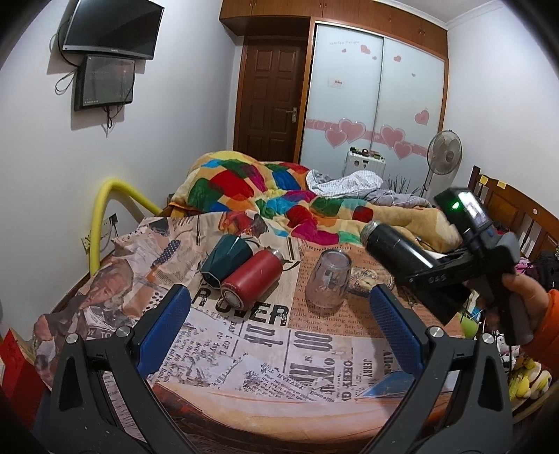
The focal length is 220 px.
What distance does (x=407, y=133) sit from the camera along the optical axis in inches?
71.59

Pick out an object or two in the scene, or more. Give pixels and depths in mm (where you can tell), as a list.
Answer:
- dark green cup (224, 258): 354 mm
- yellow padded rail (97, 218): 860 mm
- colourful patchwork blanket (266, 196): 928 mm
- clear cup (328, 279)
- newspaper-print tablecloth (266, 335): 292 mm
- red flask (252, 283): 323 mm

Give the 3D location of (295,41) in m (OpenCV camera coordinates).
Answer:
(0.203, -2.366, 2.004)

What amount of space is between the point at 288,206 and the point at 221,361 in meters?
0.685

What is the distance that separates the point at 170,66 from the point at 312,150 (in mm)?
1588

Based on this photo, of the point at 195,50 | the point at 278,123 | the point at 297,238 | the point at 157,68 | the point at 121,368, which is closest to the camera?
the point at 121,368

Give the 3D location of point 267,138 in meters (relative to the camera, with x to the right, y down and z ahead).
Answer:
(-0.166, -1.159, 2.694)

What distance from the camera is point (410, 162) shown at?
1.937 meters

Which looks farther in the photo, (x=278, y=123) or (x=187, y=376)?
(x=278, y=123)

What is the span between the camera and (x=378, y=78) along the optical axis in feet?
5.320

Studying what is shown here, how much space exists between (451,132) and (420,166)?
0.660m

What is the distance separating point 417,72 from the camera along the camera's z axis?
146.6 centimetres

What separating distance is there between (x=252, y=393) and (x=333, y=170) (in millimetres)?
2184

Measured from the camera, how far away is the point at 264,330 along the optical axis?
0.300 metres

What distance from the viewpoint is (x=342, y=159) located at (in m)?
2.094

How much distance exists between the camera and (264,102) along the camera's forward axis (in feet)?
8.117

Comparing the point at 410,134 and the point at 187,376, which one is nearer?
the point at 187,376

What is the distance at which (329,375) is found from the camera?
0.777ft
